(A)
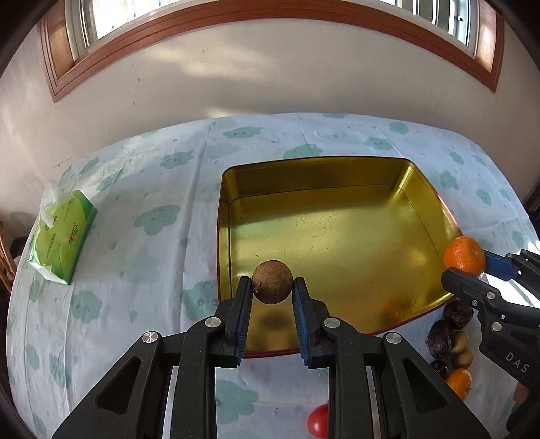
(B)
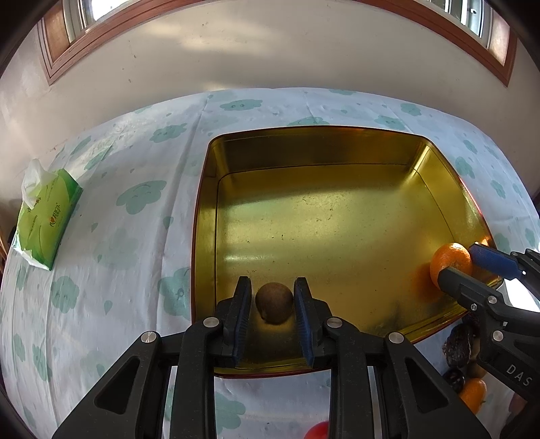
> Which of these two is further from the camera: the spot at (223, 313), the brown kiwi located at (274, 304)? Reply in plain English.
For the spot at (223, 313) versus the brown kiwi located at (274, 304), the deeper object is the brown kiwi located at (274, 304).
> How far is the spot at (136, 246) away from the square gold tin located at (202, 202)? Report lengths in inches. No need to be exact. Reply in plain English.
The actual distance between the spot at (136, 246) and the square gold tin located at (202, 202) is close to 4 in.
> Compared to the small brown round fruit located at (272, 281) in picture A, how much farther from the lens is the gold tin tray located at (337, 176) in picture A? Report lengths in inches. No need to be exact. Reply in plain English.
Relative to the camera, the gold tin tray located at (337, 176) in picture A is deeper than the small brown round fruit located at (272, 281) in picture A by 5 in.
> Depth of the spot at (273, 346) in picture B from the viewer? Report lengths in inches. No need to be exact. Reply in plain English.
From where the picture was taken, the spot at (273, 346) in picture B is about 5 in away.
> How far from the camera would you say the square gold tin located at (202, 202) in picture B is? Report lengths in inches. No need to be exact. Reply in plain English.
The square gold tin located at (202, 202) in picture B appears at a camera distance of 5 in.
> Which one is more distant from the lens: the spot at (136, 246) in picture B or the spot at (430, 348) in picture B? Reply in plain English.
Seen from the camera, of the spot at (136, 246) in picture B and the spot at (430, 348) in picture B the further one is the spot at (136, 246) in picture B.
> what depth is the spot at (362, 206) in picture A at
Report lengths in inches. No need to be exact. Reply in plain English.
Measured from the camera, the spot at (362, 206) in picture A is 9 in away.
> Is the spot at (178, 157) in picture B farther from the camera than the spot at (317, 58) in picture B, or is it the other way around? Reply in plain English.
Of the spot at (178, 157) in picture B and the spot at (317, 58) in picture B, the camera is farther from the spot at (317, 58) in picture B.
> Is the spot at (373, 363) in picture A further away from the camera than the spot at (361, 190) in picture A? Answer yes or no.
no
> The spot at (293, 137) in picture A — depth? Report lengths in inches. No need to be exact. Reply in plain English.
The range from the camera to the spot at (293, 137) in picture A is 13 in.
